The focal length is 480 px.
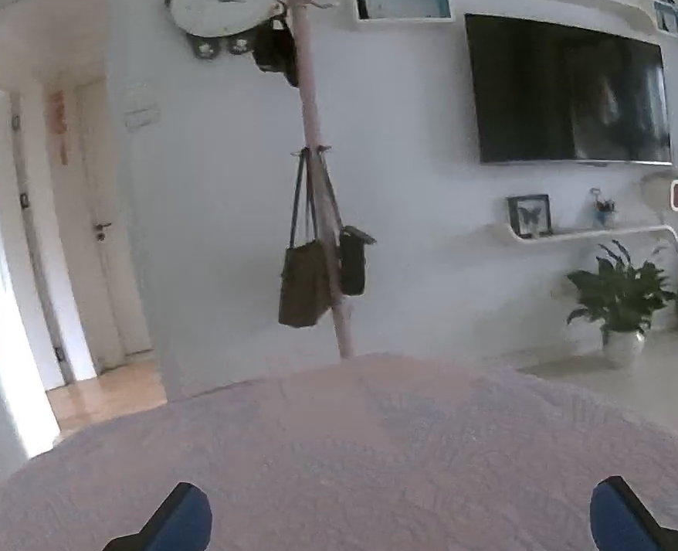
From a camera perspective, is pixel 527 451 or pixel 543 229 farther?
pixel 543 229

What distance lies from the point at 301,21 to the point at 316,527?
148.5cm

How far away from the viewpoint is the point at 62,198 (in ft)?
8.842

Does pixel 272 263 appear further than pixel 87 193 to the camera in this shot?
No

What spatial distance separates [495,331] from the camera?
1.857 metres

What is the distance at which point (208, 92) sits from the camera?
154.5cm

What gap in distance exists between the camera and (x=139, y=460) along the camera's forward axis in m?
0.324

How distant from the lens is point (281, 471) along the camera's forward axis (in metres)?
0.284

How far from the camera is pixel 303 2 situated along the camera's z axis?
133.7 cm

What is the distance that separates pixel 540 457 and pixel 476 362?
1.693 meters

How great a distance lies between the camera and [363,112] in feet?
5.359

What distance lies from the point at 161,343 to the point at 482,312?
4.085ft

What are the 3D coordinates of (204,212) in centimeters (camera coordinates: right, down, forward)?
(-47.1, -23.0, 161.1)

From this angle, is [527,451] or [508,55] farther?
[508,55]

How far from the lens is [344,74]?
160.0 cm

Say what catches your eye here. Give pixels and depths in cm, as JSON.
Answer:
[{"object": "pink cloth", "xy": [364, 539], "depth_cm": 21.2}]

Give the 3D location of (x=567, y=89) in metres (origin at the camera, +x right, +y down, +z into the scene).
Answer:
(0.894, -0.804, 1.691)

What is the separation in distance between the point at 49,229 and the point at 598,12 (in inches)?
127.67
